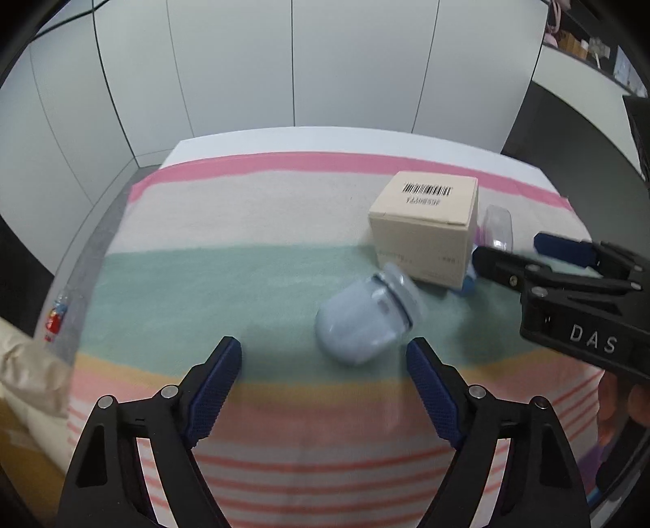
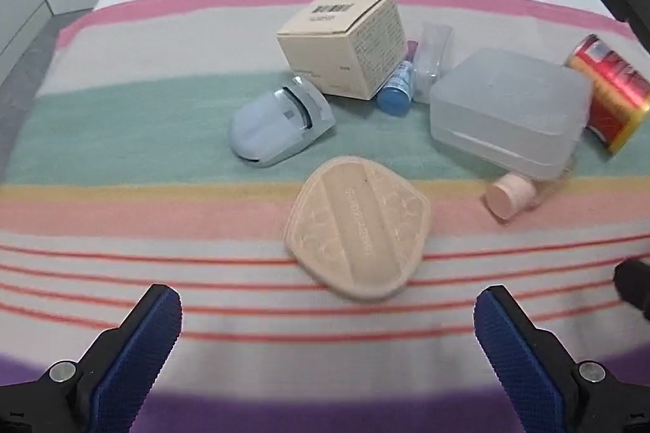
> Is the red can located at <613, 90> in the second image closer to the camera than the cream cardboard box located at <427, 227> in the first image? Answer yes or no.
no
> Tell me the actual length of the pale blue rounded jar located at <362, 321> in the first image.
~5.8 cm
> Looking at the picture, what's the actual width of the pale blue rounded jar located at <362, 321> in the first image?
~3.7 cm
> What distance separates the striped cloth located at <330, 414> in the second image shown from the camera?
~14.3 cm
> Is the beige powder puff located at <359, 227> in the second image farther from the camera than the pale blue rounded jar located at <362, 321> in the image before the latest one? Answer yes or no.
yes
